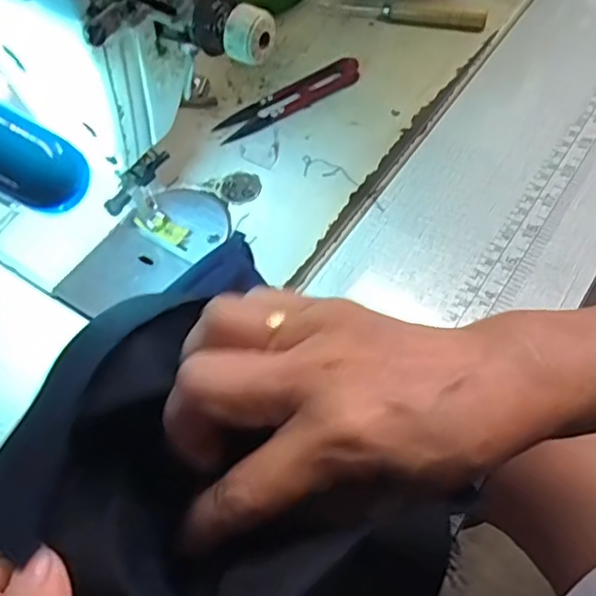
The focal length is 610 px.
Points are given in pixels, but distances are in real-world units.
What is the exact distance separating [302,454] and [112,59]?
15.7cm

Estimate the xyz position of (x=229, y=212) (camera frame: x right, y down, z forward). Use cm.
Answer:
(-3.9, -4.9, 35.6)

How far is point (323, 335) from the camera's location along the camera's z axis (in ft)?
0.651

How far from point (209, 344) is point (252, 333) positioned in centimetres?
1.4

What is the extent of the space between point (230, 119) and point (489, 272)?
19.2 centimetres

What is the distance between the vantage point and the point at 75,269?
0.345 m

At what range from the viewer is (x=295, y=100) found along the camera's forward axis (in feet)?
1.302

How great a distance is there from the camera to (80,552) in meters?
0.189

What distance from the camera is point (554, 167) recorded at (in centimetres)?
35.1

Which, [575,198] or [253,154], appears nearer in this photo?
[575,198]

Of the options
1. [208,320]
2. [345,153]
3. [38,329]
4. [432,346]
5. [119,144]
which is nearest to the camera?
[208,320]

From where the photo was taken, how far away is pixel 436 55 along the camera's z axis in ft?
1.354

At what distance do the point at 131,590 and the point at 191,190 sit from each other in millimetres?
238

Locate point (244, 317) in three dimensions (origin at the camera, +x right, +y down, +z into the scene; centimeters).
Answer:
(-1.7, 0.6, 19.7)

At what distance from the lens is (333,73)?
0.405 meters

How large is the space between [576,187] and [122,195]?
251 millimetres

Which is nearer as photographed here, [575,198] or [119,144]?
[119,144]

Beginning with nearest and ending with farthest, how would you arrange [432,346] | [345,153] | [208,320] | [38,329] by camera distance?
[208,320], [432,346], [38,329], [345,153]

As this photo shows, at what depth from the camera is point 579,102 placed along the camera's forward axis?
376 mm

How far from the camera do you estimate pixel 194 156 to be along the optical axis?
1.251 ft

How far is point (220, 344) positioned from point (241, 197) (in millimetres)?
186

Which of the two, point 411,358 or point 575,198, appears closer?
point 411,358

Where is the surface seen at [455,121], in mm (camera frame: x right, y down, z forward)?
(98, -109, 377)
